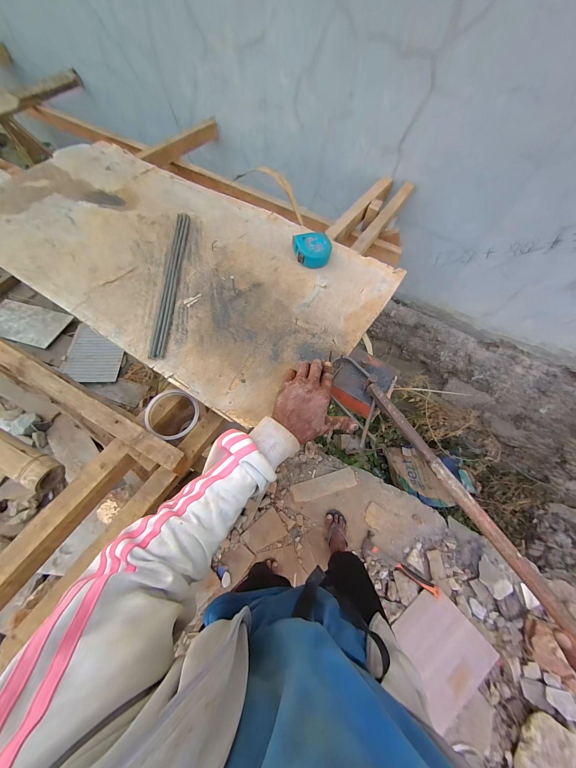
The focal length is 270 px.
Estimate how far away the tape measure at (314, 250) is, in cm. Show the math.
Edges: (292, 248), (332, 248)
Real size across the line of sight ≈ 9.1 cm
Size in pixels = 332 − 292 = 40 px
Distance from the camera = focal length × real size / size in pixels = 270 × 9.1 / 40 = 61.4 cm
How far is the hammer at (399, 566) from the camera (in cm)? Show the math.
Edges: (364, 538), (437, 597)
Real size across the line of sight ≈ 42.0 cm
Size in pixels = √((437 − 364)² + (597 − 538)²) = 94 px
Distance from the camera = focal length × real size / size in pixels = 270 × 42.0 / 94 = 120.6 cm
